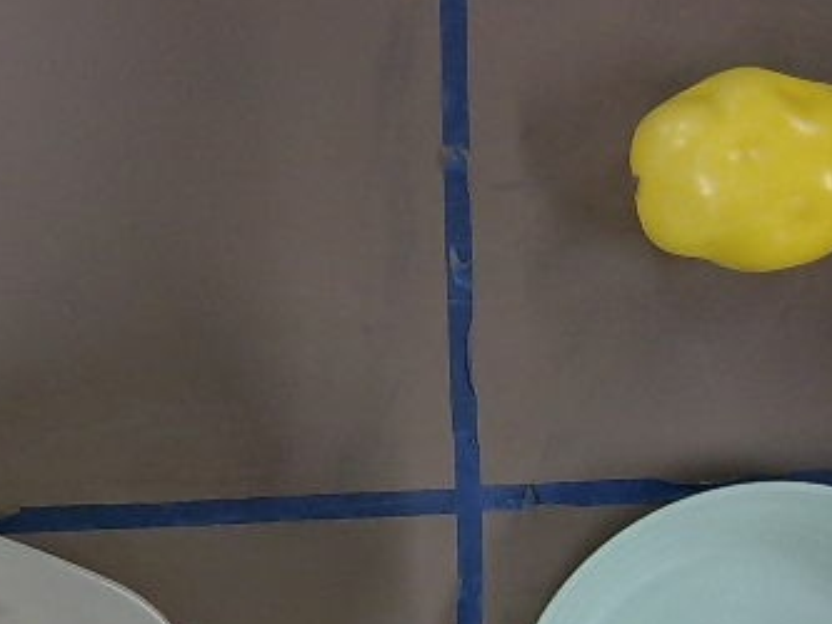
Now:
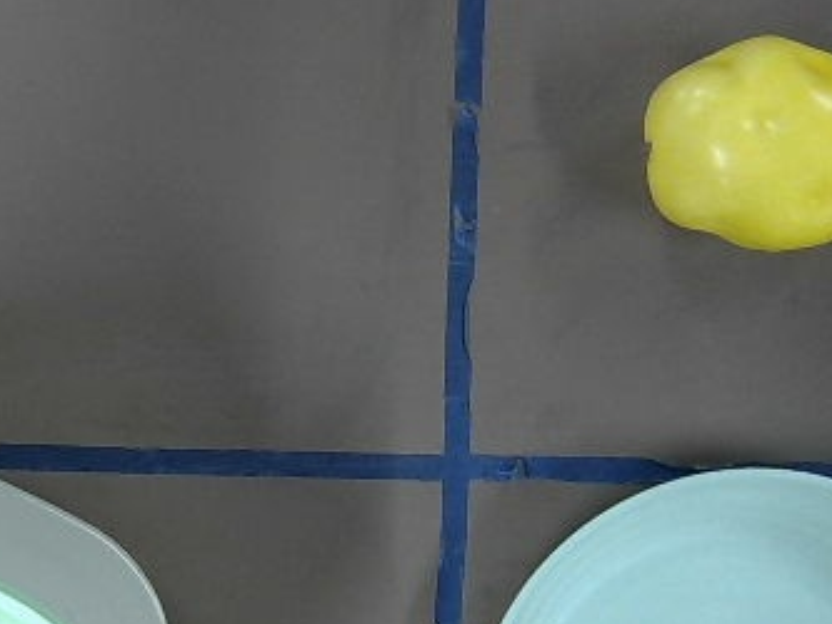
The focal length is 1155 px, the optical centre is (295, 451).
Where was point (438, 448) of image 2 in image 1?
[449, 482]
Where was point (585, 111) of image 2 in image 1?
[570, 147]
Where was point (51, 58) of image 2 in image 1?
[47, 129]
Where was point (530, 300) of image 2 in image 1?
[529, 333]
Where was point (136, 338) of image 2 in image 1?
[147, 395]
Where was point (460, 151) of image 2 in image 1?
[452, 193]
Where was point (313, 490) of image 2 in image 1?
[330, 532]
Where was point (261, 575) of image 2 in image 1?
[284, 618]
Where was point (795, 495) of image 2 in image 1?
[800, 506]
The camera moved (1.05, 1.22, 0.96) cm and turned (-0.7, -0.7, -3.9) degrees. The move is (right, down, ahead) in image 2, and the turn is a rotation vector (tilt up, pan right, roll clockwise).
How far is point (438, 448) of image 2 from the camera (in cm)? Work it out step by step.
Same point in image 1: (449, 482)
Lens distortion: small
Corrected for the turn = (449, 482) rotated by (0.7, 0.7, 3.9) degrees = (461, 479)
Shift in y = 479 - 448 = 31 px
Pixels from centre = 479 - 451 = 28 px
Depth = (focal length · move down - pixels from centre · move ahead) / shift = (1155 · 1.22 - 28 · 0.96) / 31 = (1409.1 - 26.88) / 31 = 1382.22 / 31 = 44.6 cm
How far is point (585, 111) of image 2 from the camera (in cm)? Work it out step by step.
Same point in image 1: (570, 147)
Lens distortion: small
Corrected for the turn = (570, 147) rotated by (0.7, 0.7, 3.9) degrees = (607, 151)
Shift in y = 151 - 111 = 40 px
Pixels from centre = 151 - 451 = -300 px
Depth = (focal length · move down - pixels from centre · move ahead) / shift = (1155 · 1.22 - (-300) · 0.96) / 40 = (1409.1 - (-288)) / 40 = 1697.1 / 40 = 42.4 cm
